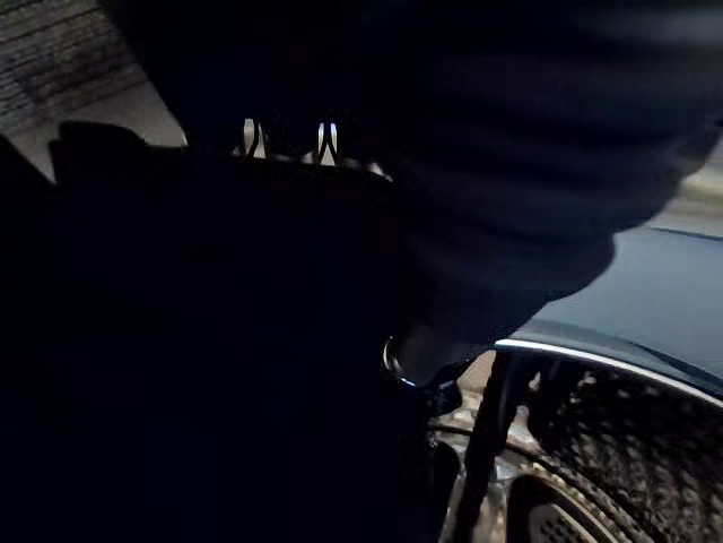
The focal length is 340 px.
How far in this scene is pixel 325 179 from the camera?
0.347ft

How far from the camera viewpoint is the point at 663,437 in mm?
117

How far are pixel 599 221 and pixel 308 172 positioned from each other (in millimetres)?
80

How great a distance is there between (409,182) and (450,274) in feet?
0.066

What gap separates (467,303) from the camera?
0.237ft

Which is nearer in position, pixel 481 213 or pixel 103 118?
pixel 481 213

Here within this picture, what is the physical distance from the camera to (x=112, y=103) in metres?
0.141

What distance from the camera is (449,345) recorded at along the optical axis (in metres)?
0.084

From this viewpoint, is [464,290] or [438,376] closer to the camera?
[464,290]

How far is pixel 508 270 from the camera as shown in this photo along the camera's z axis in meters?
0.063

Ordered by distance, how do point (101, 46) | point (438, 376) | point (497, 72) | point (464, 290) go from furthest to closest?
point (101, 46)
point (438, 376)
point (464, 290)
point (497, 72)

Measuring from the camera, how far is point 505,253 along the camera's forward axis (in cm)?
6.0

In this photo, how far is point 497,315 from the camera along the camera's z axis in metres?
0.074

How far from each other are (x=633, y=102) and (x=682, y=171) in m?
0.018

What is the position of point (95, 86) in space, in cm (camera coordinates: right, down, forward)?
(-11.1, -8.0, 13.8)

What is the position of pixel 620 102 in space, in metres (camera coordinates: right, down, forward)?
(0.029, -0.021, 0.039)

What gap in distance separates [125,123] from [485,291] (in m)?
0.160

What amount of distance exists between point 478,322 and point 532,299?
1.3 centimetres

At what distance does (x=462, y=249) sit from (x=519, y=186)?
0.016 meters

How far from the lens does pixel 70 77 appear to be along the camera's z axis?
13.5 centimetres

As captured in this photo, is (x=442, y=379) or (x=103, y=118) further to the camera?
(x=103, y=118)

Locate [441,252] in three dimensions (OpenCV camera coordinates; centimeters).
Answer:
(1.4, -0.6, 6.6)

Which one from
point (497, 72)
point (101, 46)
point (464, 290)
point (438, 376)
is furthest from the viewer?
point (101, 46)
